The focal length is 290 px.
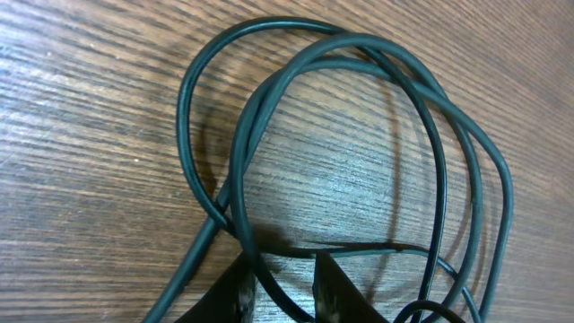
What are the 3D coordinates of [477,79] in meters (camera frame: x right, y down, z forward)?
(0.091, -0.040, 0.138)

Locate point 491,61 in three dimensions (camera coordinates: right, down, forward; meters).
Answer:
(0.099, -0.049, 0.140)

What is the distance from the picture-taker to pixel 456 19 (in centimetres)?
12.6

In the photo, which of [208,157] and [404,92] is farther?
[404,92]

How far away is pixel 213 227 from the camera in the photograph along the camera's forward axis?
91 mm

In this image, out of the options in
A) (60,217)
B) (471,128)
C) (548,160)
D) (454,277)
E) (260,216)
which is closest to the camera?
(60,217)

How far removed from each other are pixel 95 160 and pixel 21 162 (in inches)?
0.61

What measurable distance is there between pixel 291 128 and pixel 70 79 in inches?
2.49

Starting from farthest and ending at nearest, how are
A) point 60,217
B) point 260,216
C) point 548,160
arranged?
point 548,160
point 260,216
point 60,217

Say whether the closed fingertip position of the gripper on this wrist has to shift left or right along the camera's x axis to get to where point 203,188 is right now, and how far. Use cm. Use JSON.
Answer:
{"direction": "left", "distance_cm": 2.4}

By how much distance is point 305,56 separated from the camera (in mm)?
87

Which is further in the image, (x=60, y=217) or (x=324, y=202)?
(x=324, y=202)

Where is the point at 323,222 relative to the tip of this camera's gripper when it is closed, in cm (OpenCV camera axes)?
(1.5, -1.0, 1.7)

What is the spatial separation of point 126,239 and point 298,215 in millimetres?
56

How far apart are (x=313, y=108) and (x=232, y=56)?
3.2 centimetres

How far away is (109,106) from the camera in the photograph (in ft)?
0.252

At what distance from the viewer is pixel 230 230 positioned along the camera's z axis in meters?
0.091

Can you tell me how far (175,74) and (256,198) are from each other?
0.046 m

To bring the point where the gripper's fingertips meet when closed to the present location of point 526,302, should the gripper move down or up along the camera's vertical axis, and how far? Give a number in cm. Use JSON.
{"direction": "down", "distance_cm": 6.0}

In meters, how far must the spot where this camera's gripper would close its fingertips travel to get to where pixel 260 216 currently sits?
0.018

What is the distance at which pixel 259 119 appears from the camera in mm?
85

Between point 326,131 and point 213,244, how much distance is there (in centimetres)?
5.5

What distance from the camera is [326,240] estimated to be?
114 millimetres

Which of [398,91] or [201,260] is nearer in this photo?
[201,260]

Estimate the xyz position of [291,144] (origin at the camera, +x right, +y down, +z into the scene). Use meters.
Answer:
(0.002, -0.006, 0.101)

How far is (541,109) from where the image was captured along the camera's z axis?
165 mm

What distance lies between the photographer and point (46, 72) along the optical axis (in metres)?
0.070
